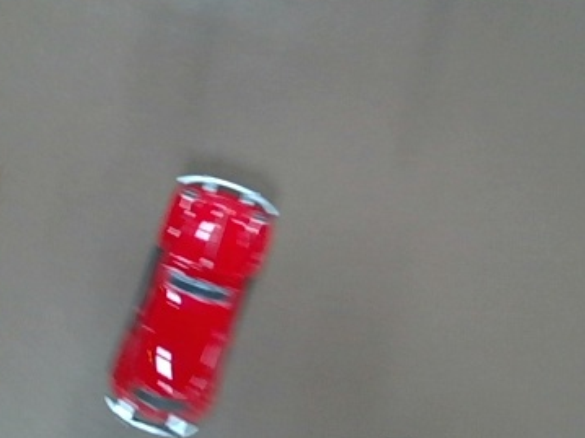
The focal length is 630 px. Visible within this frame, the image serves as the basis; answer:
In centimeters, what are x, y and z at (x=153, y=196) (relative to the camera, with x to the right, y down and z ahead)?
(-6.1, -1.0, 27.5)

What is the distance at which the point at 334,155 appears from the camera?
283mm

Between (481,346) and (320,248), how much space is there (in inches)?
3.60

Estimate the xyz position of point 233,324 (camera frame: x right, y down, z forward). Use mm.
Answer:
(-27, 48, 289)

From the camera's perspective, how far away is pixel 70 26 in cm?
25.9

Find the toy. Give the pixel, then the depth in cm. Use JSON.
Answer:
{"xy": [191, 310], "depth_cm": 25.6}

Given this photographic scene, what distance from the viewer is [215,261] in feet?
0.84

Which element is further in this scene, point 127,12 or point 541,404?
point 541,404

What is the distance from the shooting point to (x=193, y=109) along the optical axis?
0.27 metres

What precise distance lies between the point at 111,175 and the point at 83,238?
3.1cm

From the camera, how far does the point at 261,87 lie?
27.4cm

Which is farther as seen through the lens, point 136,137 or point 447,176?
point 447,176

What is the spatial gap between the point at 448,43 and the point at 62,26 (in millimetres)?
167

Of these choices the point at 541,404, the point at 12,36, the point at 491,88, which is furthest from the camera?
the point at 541,404

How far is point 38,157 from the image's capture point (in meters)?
0.27

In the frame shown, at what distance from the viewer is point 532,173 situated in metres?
0.30

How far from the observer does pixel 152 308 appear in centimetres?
25.9

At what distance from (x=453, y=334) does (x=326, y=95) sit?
0.13 meters
